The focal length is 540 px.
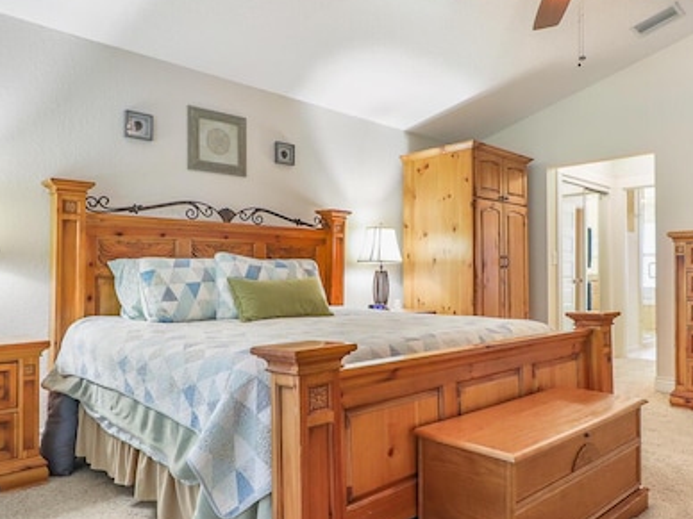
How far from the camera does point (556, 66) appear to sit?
4318mm

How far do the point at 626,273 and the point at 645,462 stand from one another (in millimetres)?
4204

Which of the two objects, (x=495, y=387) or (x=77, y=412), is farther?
(x=77, y=412)

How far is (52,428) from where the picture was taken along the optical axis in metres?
2.84

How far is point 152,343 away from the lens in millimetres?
2267

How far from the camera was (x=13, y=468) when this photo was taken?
8.57ft

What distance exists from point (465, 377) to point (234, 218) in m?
2.43

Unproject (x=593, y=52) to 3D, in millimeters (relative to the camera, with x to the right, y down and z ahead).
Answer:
(1969, -1643, 4149)

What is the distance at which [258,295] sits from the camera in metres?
3.00

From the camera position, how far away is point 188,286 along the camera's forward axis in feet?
10.0

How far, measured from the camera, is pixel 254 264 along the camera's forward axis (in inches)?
133

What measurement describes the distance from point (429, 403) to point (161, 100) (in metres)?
2.78

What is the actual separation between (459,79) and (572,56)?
0.90 m

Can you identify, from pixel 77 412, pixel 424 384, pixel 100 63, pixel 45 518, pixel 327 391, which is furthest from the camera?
pixel 100 63

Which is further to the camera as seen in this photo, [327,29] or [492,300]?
[492,300]

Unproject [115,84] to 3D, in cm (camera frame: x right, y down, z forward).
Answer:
(-138, -106, 347)

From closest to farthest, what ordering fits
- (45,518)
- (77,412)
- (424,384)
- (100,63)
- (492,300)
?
1. (424,384)
2. (45,518)
3. (77,412)
4. (100,63)
5. (492,300)

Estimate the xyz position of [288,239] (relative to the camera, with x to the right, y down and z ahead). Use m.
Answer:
(-0.41, -0.14, 4.10)

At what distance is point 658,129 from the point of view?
4.29 metres

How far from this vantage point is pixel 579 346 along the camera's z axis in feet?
8.53

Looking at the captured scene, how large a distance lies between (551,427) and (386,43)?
2.90 m

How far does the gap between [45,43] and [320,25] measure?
156 centimetres

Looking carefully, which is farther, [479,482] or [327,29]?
[327,29]
